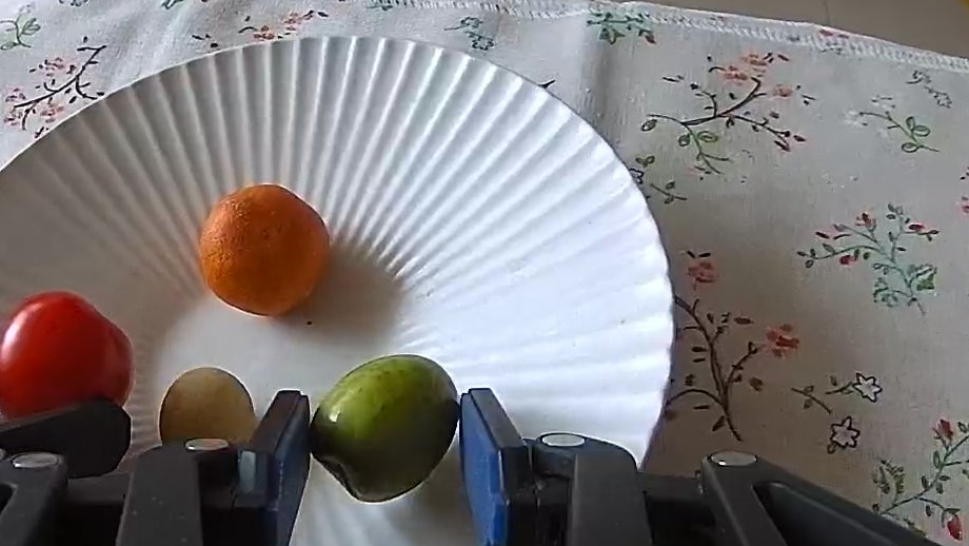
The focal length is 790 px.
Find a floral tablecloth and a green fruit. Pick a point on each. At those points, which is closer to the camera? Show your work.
Floral tablecloth: at (916, 249), depth ~ 21.4 cm
Green fruit: at (384, 439), depth ~ 13.4 cm
Compare the depths: 13.4 < 21.4
Closer to the camera: green fruit
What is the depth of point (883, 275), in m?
0.210
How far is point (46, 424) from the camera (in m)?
0.148
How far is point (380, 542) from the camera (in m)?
0.157
